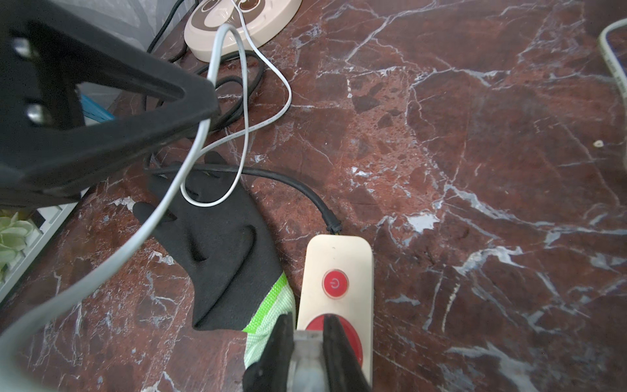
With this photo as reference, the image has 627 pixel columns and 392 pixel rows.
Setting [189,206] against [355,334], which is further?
[189,206]

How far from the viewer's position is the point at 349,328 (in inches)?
5.15

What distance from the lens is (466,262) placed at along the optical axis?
152mm

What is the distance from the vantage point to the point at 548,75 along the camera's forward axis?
187 mm

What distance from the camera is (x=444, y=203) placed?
17.2cm

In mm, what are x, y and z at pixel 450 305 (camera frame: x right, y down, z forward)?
(96, 67, 146)

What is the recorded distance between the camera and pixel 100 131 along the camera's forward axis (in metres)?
0.09

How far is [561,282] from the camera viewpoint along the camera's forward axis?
0.13 meters

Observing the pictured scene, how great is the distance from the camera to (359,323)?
132mm

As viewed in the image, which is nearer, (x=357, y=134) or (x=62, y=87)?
(x=62, y=87)

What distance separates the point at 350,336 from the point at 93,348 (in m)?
0.26

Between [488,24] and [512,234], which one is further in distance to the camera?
[488,24]

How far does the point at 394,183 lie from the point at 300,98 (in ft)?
0.49

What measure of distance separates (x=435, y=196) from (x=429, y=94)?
10.2 centimetres

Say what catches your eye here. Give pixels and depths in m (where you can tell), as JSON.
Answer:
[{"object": "black glove", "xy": [220, 244], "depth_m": 0.202}, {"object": "white cord", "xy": [246, 112]}, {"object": "power strip", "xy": [336, 258], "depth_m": 0.151}, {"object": "beige desk fan", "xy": [237, 17], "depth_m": 0.334}, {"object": "grey-white plug", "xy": [306, 353], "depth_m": 0.072}]

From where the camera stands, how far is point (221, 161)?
0.827 ft

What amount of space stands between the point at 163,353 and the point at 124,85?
0.656 feet

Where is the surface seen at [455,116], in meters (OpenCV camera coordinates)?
(0.134, -0.067, 0.197)
